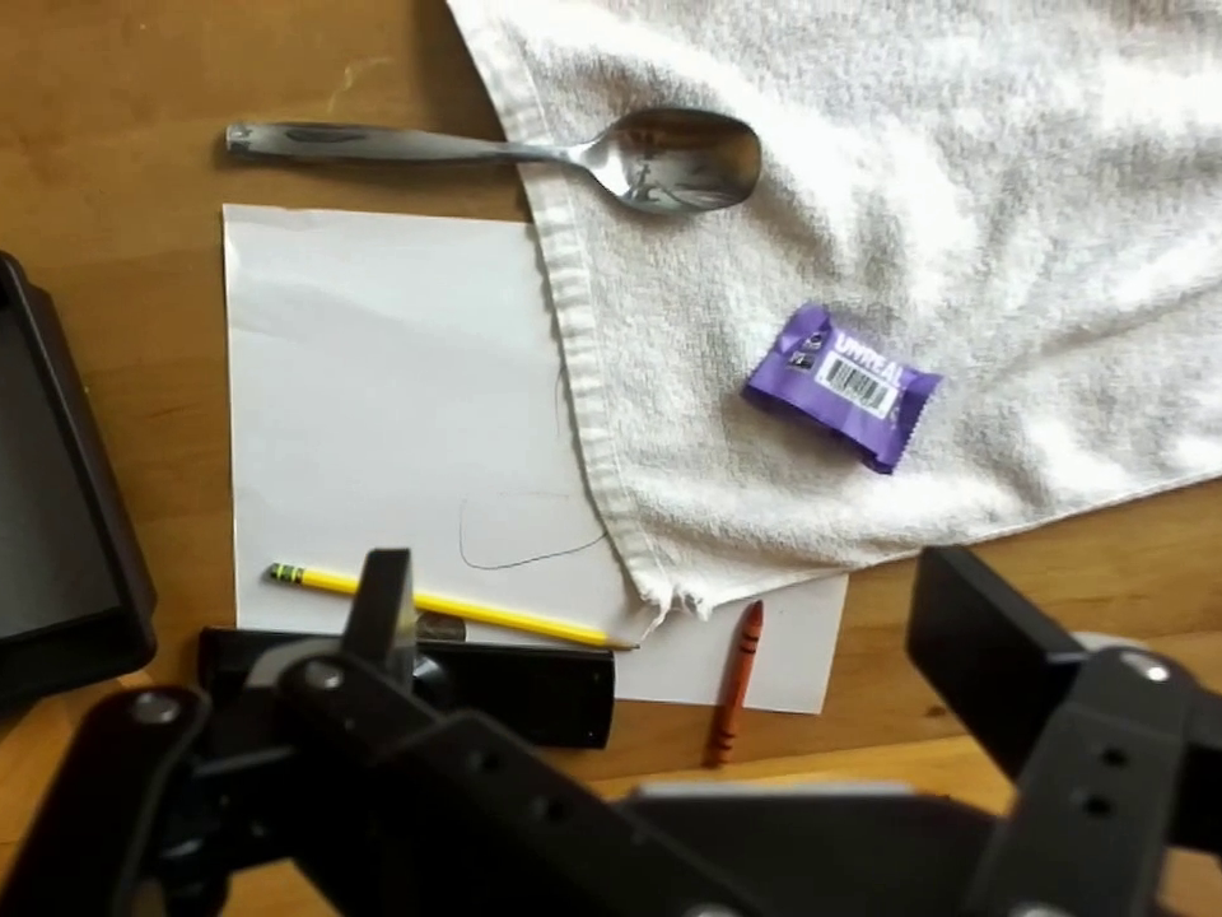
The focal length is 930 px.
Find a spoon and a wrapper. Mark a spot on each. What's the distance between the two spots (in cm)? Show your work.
Spoon: pixel (616, 159), depth ≈ 36.2 cm
Wrapper: pixel (845, 386), depth ≈ 37.6 cm
Gap across the image ≈ 12.8 cm
Depth gap = 37.6 - 36.2 = 1.4 cm
Total distance = √(gap across the image² + depth gap²) = √(12.8² + 1.4²) = 12.9 cm
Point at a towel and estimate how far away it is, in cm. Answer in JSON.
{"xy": [960, 217], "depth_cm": 36.7}
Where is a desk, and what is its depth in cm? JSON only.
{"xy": [55, 153], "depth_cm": 37.4}
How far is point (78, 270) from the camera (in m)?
0.39
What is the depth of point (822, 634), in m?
0.43
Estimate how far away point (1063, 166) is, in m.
0.36
